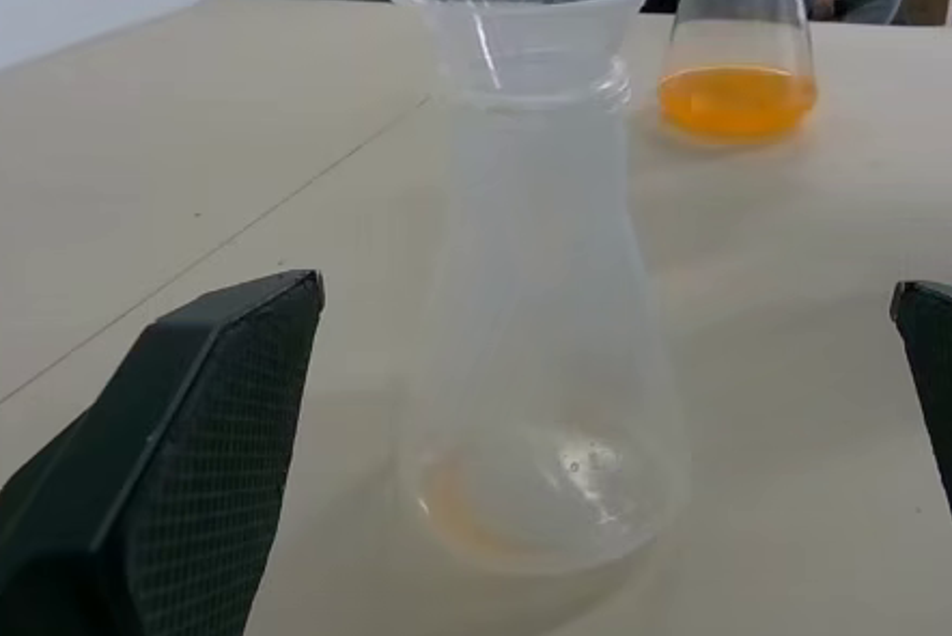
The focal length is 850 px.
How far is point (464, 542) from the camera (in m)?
0.22
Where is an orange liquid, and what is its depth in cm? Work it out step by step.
Location: (733, 102)
Edges: (662, 103), (815, 103)
Size in the image = 815 − 662 = 153 px
Real size ≈ 8.0 cm
Depth = focal length × real size / size in the image = 850 × 8.0 / 153 = 44.4 cm
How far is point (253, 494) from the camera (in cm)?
7.8
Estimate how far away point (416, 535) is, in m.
0.22
